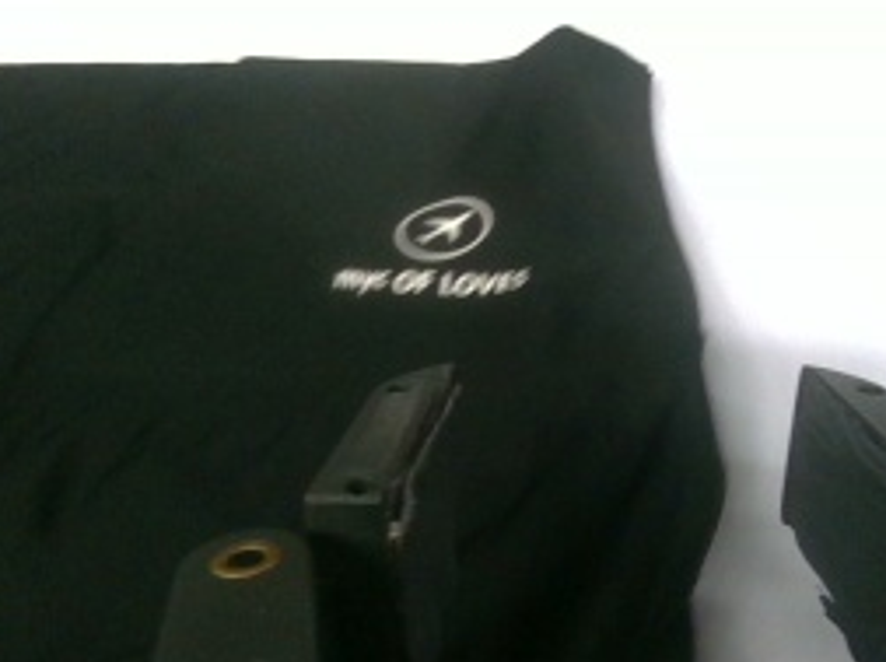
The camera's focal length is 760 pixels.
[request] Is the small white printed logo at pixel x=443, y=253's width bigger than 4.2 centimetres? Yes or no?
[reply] no
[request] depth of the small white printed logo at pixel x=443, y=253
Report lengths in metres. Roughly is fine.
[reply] 0.18
